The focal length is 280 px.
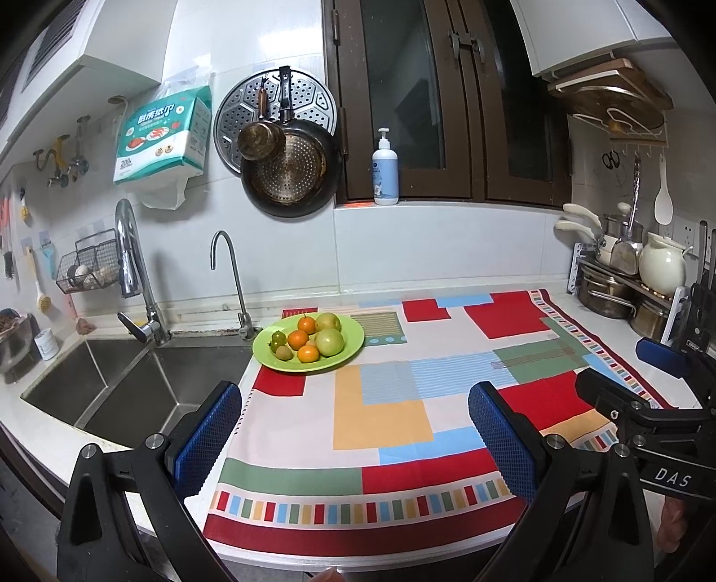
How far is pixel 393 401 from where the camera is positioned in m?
0.376

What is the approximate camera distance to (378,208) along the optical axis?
617 mm

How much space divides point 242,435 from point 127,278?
33.5cm

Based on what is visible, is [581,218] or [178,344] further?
[581,218]

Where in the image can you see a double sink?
(116,386)

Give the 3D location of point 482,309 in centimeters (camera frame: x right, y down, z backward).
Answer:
(30.5, 4.4, -62.8)

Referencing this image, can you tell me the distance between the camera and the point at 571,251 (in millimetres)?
676

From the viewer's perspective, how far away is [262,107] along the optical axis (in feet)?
1.596

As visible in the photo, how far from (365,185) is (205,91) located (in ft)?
1.570

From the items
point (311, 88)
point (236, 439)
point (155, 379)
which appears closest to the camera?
point (236, 439)

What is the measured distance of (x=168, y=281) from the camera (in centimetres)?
64.4

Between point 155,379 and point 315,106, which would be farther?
point 155,379

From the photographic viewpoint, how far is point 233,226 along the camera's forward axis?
609mm

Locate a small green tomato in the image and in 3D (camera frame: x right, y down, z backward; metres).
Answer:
[278, 336], at (-0.154, 0.088, -0.516)

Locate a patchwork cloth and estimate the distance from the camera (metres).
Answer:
(403,404), 0.369 metres

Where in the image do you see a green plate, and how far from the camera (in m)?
(349, 354), 0.465 m

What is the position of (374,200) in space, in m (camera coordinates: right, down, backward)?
(0.042, -0.227, -0.667)

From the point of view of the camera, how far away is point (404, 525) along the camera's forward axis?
0.642 ft

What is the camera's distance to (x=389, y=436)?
31.4 cm

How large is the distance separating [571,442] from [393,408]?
0.873 ft

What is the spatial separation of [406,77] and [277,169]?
43.2cm

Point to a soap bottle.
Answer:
(385,170)
